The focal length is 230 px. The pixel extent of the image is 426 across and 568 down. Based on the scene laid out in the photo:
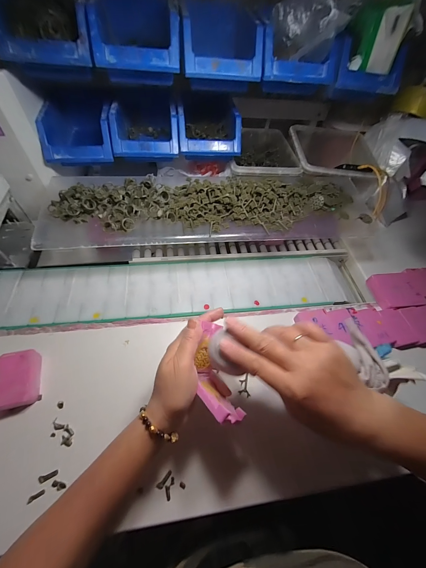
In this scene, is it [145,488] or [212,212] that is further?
[212,212]

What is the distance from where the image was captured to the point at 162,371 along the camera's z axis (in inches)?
10.07

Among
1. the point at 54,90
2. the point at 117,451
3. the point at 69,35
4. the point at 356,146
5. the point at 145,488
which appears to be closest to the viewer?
the point at 117,451

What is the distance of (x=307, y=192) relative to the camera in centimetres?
46.0

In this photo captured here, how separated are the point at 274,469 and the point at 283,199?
0.425 metres

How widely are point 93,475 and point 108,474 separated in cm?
1.5

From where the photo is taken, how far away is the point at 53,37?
33.1 cm

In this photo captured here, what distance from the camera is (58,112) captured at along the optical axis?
483 mm

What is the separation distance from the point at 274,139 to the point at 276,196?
272 mm

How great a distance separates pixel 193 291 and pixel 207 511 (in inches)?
12.13

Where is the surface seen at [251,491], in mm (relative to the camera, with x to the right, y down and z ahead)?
(49, 264, 295)

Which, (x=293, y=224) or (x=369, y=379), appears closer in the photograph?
(x=369, y=379)

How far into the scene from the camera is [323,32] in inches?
13.45

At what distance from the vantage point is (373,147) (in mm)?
563

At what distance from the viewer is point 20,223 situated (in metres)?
0.510

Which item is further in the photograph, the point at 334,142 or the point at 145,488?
the point at 334,142

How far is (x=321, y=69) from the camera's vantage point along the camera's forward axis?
1.268ft

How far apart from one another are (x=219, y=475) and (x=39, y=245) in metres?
0.428

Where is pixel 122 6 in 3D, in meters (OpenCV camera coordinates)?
(-0.154, -0.474, 0.395)

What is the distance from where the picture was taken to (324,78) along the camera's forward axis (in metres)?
0.390

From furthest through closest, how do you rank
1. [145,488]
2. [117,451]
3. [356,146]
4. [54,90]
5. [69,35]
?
1. [356,146]
2. [54,90]
3. [69,35]
4. [145,488]
5. [117,451]

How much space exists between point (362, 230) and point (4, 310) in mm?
725

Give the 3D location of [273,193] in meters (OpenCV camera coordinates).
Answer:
(0.111, -0.166, 0.424)
